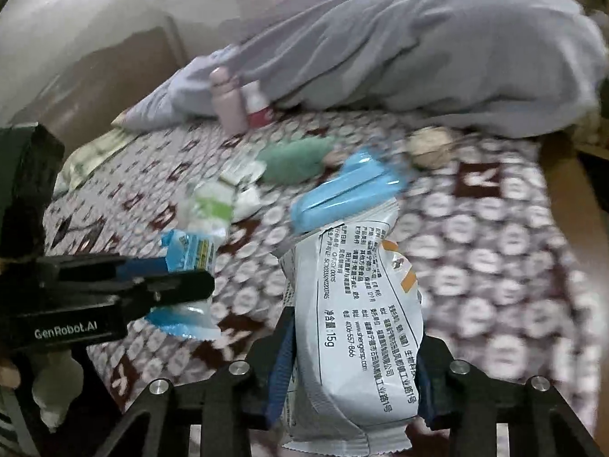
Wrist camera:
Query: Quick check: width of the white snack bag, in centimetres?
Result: Approx. 4.6 cm.
